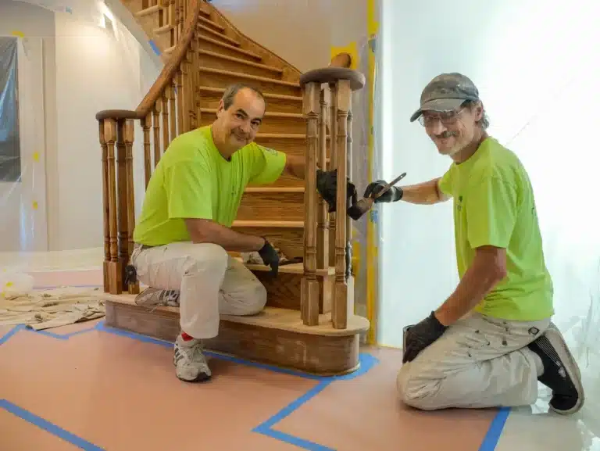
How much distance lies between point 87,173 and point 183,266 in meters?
3.74

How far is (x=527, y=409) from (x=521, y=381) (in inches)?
4.0

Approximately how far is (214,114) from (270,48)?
3.57ft

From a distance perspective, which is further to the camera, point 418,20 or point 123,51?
point 123,51

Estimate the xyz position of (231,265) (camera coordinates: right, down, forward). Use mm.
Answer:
(-278, 162, 1932)

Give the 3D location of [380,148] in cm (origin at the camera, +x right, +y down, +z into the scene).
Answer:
(34, -32, 200)

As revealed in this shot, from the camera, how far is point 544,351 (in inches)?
56.7

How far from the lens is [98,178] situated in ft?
16.4

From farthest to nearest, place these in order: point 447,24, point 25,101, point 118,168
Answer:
point 25,101, point 118,168, point 447,24

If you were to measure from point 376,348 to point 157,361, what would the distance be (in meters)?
0.89

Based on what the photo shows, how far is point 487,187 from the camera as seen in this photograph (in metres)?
1.33

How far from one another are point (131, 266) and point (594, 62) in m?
1.86

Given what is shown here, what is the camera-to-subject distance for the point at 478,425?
1336 mm

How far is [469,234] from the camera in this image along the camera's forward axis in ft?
4.47

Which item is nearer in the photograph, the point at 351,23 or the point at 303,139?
the point at 351,23

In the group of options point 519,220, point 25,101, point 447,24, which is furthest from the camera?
point 25,101

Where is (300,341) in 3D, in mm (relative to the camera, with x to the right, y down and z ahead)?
(1, 428, 1742)

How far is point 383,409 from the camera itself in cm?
145

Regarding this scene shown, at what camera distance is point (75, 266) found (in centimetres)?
424

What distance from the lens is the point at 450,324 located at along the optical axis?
1484mm

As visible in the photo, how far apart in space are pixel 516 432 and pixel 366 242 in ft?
3.12

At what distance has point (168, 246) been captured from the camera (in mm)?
1862

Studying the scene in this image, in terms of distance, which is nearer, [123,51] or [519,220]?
[519,220]
